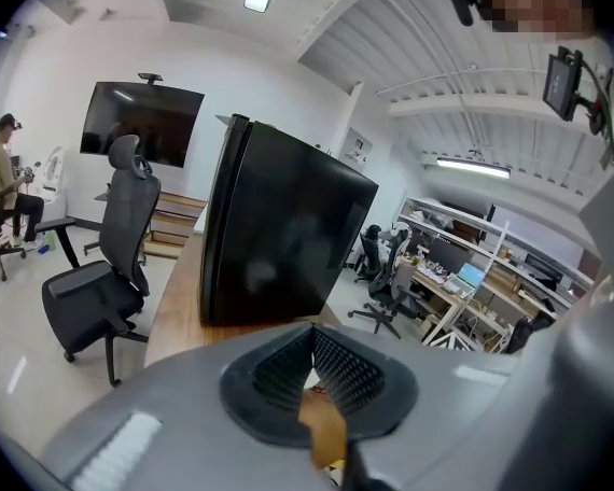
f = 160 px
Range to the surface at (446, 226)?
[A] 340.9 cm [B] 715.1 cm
[A] 340.9 cm
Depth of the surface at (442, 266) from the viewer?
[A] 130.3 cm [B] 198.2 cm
[B] 198.2 cm
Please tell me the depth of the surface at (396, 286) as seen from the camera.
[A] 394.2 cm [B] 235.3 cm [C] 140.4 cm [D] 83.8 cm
[C] 140.4 cm
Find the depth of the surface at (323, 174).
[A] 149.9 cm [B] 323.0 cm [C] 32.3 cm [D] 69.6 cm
[C] 32.3 cm
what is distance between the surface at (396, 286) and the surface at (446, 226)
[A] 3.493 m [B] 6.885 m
[A] 3.493 m
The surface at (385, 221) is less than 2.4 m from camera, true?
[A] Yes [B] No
[B] No
